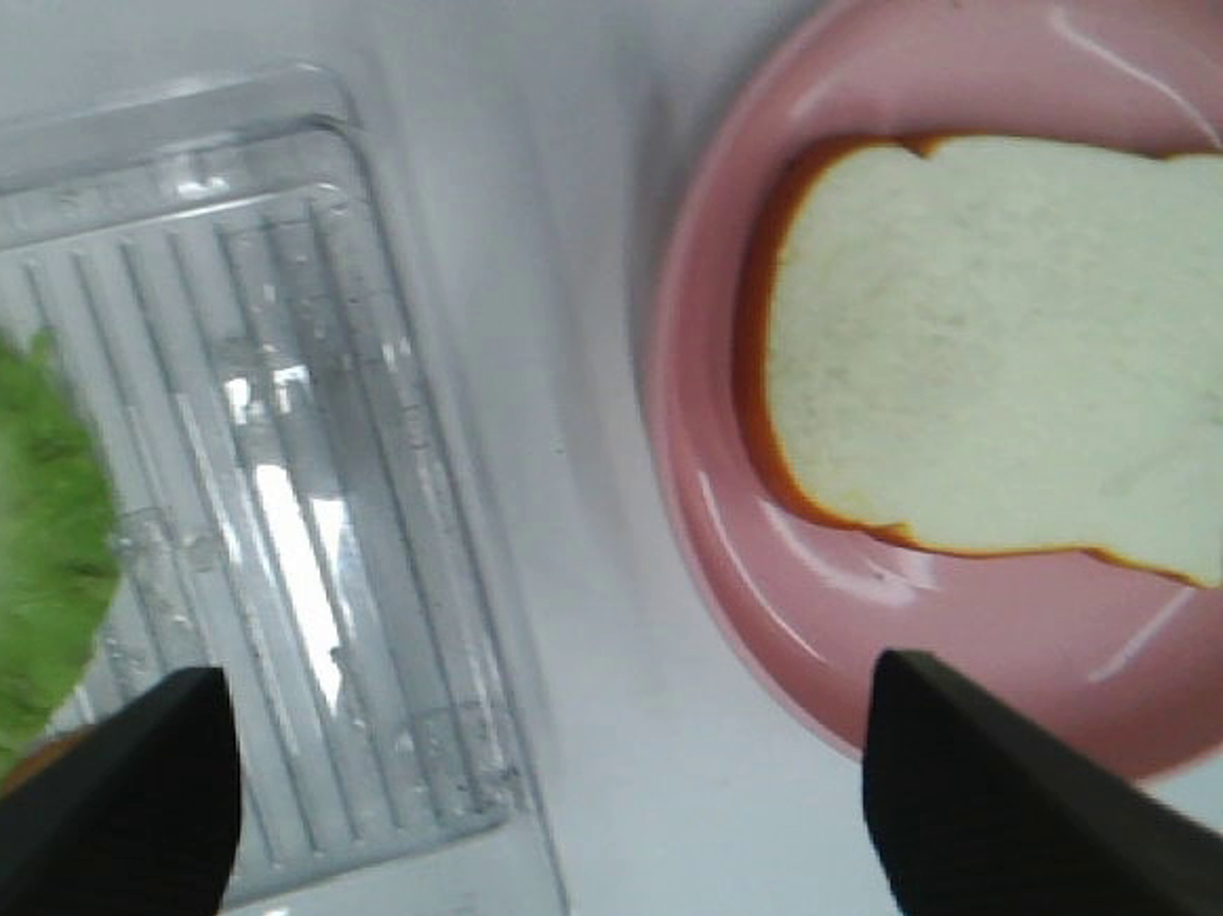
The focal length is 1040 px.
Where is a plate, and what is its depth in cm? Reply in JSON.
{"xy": [1104, 651], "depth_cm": 29.0}
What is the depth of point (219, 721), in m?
0.11
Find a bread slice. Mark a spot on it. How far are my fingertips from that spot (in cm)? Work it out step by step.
Where the fingertips would meet: at (544, 732), depth ≈ 12.1 cm
Bread slice: at (981, 356), depth ≈ 25.2 cm
Forward = object depth - fingertip depth = 25.2 - 12.1 = 13.1 cm
Right of the fingertips ≈ 10.5 cm
Down from the fingertips ≈ -5.6 cm
Distance = sqrt(forward^2 + right^2 + down^2) = sqrt(13.1^2 + 10.5^2 + (-5.6)^2) = 17.7 cm
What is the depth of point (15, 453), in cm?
24.3
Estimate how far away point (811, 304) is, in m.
0.25
